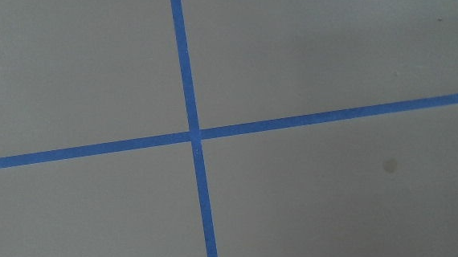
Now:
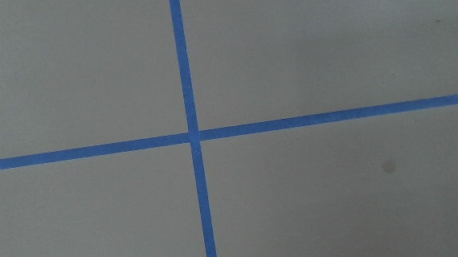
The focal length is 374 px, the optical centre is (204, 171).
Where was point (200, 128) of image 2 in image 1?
[201, 127]
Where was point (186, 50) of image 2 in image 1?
[186, 49]
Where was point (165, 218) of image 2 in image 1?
[166, 217]
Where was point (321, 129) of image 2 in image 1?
[322, 128]
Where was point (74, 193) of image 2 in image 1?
[74, 191]
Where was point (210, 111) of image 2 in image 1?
[210, 110]
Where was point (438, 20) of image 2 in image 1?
[439, 19]
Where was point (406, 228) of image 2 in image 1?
[407, 227]
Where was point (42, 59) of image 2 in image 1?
[43, 58]
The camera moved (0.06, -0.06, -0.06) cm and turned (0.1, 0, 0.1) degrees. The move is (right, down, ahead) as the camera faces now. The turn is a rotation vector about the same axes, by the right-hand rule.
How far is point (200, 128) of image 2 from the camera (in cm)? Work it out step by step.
Match in image 1: (201, 127)
Lens distortion: small
With the camera's turn undone = (201, 127) rotated by (-0.1, 0, -0.1) degrees = (201, 128)
Parallax in x = 201 − 200 = 1 px, too small to triangulate
Depth ≈ 36.6 cm
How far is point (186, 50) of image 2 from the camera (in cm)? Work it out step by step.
Match in image 1: (186, 49)
Lens distortion: small
With the camera's turn undone = (186, 49) rotated by (-0.1, 0, -0.1) degrees = (186, 50)
Parallax in x = 186 − 186 = 0 px, too small to triangulate
Depth ≈ 36.5 cm
